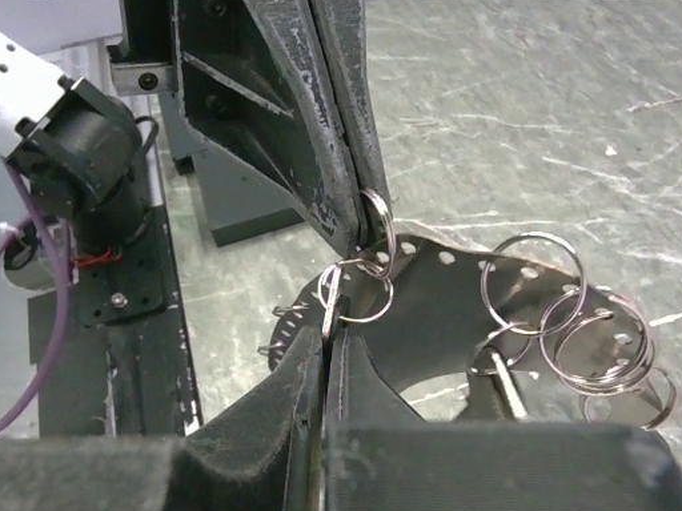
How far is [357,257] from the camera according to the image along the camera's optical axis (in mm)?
146

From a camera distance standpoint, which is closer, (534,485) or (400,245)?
(534,485)

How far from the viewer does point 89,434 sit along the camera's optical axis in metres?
0.43

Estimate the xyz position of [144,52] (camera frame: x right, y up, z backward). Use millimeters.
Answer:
(-61, 64, -183)

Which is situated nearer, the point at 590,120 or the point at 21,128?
the point at 21,128

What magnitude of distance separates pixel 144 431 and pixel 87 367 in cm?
7.5

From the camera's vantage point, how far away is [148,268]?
1.676ft

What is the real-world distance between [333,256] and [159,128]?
9.71 inches

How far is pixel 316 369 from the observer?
0.11 meters

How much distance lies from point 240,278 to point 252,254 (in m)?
0.03

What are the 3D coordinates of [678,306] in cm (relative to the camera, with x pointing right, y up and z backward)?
(28.0, -4.3, -46.9)

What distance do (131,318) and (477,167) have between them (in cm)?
34.9

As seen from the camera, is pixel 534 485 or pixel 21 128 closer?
pixel 534 485

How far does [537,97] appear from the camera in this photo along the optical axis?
0.61 metres

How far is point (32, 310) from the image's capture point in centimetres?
49.7

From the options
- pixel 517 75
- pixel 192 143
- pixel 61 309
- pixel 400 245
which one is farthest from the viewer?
pixel 517 75

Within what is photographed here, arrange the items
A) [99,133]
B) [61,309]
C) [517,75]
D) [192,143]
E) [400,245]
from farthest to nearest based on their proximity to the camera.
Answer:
[517,75], [192,143], [61,309], [99,133], [400,245]

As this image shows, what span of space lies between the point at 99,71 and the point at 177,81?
0.57 meters

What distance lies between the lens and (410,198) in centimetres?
54.7

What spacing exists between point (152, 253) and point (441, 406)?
11.17 inches

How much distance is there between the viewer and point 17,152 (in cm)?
41.4

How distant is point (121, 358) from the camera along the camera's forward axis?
1.539 feet

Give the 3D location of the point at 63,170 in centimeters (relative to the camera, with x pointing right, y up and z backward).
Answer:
(-19.7, 6.0, -41.5)
